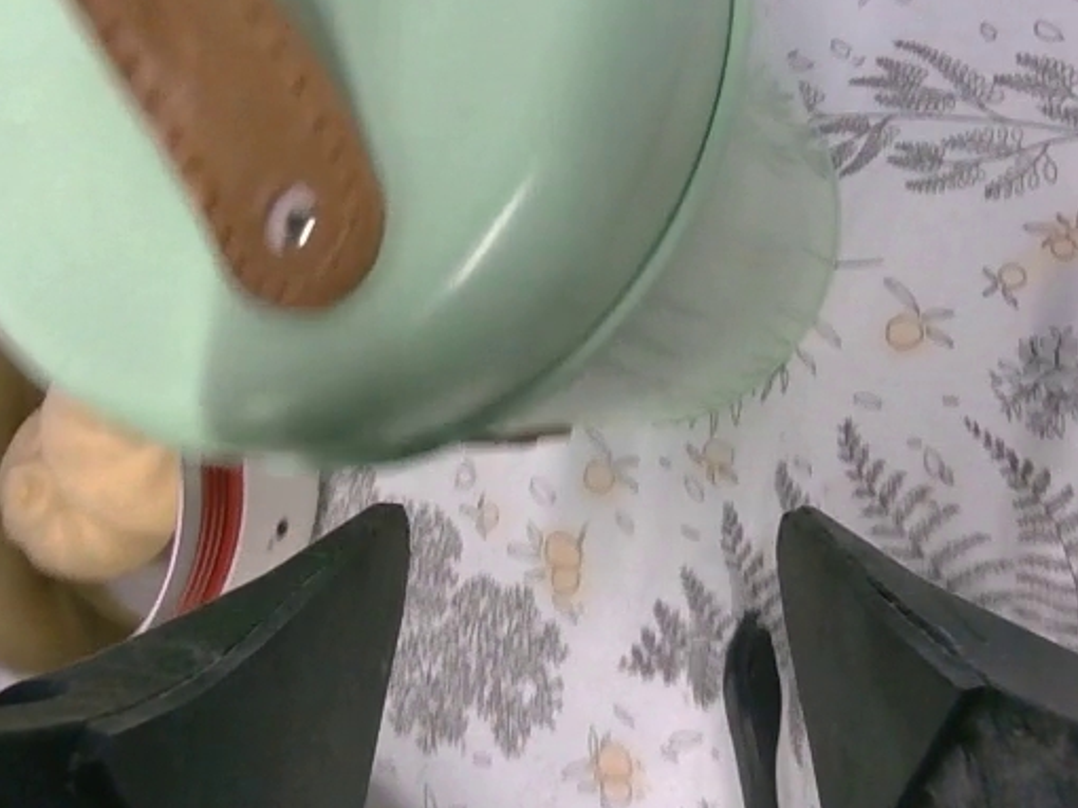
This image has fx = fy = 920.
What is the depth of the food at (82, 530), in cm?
26.7
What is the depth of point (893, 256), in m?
0.23
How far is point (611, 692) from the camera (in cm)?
25.2
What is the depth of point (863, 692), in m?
0.10
